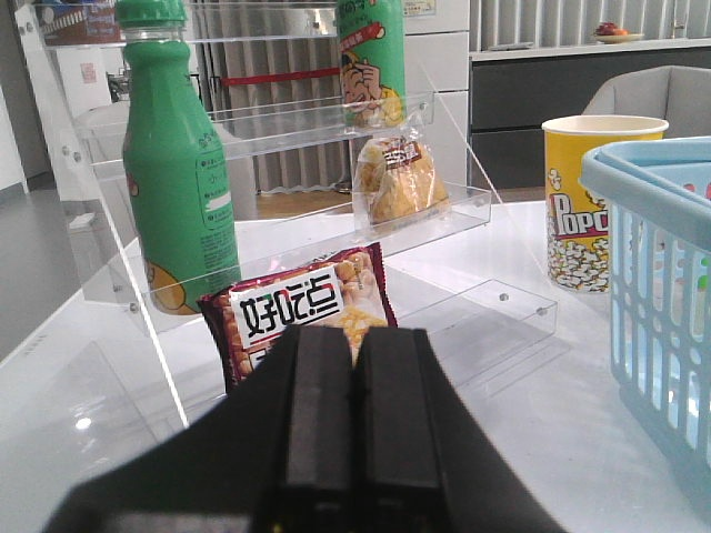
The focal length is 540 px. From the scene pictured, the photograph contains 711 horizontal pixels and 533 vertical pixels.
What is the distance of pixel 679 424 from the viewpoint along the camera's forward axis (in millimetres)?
339

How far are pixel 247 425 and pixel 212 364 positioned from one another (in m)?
0.45

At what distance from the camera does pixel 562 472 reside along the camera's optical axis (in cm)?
35.7

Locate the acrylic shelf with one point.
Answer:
(444,212)

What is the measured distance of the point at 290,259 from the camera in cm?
40.0

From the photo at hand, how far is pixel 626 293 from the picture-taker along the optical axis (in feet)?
1.26

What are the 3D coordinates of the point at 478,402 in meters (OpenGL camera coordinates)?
(0.096, -0.126, -0.430)

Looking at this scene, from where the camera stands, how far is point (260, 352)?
1.155 feet

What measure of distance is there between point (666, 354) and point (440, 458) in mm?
325

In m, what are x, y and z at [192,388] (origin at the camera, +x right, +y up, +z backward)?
(-0.142, -0.127, -0.474)

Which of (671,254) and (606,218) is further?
(606,218)

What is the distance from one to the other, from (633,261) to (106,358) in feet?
1.54

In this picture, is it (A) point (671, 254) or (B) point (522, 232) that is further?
(B) point (522, 232)

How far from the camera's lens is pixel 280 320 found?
36.1 cm

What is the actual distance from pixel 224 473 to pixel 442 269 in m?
0.64

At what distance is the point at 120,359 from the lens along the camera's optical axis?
0.53 meters

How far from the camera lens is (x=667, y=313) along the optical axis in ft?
1.09

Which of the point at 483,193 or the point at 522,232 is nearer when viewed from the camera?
the point at 483,193
